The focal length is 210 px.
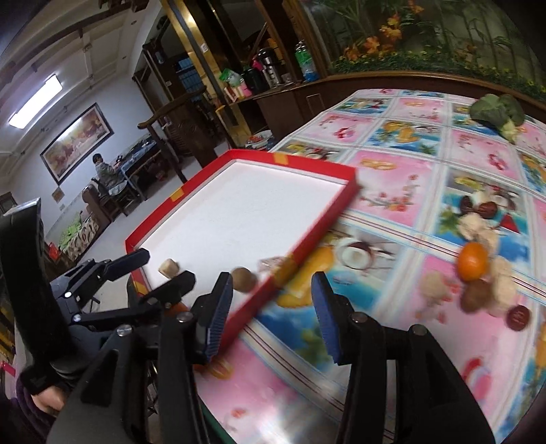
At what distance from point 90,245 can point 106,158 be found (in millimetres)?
1972

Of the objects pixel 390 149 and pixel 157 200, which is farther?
pixel 157 200

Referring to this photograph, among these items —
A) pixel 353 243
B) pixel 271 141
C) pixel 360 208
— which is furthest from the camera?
pixel 271 141

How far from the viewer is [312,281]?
117mm

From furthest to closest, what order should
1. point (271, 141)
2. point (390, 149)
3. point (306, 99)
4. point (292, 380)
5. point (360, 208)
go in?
point (271, 141), point (306, 99), point (390, 149), point (360, 208), point (292, 380)

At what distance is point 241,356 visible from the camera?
145 mm

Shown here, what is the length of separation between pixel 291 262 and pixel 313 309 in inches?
1.71

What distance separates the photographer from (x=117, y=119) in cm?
338.4

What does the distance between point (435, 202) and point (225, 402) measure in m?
0.271

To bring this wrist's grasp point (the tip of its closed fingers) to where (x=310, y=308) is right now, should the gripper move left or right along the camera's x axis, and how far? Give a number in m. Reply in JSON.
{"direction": "right", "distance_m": 0.030}

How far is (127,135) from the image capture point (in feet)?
12.059

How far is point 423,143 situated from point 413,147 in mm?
23

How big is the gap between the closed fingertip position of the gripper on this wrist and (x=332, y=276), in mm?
66

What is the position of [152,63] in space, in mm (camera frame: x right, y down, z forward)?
(-2038, -2778, 2352)

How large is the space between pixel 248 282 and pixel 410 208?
0.580ft

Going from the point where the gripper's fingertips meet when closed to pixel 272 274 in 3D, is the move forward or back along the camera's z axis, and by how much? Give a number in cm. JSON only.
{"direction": "forward", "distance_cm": 3.1}

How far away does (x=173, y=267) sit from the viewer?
0.751 feet

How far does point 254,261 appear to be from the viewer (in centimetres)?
20.7

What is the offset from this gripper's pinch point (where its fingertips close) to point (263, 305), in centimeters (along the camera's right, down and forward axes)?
(-0.7, 3.2, 4.2)

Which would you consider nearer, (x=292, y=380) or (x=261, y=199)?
(x=292, y=380)

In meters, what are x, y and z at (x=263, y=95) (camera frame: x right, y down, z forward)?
(-0.052, -1.003, 1.410)

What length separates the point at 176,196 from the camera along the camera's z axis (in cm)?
33.8

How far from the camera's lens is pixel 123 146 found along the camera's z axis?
3.685 m

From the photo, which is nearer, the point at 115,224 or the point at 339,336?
the point at 339,336

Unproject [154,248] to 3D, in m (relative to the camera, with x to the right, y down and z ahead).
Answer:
(-0.181, 0.036, 0.291)

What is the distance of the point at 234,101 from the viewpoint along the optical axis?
68.74 inches

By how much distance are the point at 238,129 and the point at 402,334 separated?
91.75 inches
